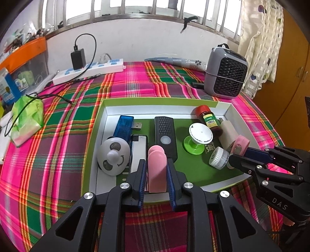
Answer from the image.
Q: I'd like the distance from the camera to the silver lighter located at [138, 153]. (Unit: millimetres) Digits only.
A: 144
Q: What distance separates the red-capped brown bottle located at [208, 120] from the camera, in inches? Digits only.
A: 6.6
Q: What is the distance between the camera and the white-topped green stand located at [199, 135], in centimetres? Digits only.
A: 14.2
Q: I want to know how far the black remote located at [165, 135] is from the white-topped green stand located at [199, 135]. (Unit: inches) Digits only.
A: 1.7
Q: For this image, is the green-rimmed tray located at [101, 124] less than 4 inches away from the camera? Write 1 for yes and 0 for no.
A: 0
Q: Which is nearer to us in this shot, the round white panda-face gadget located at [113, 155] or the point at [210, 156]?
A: round white panda-face gadget located at [113, 155]
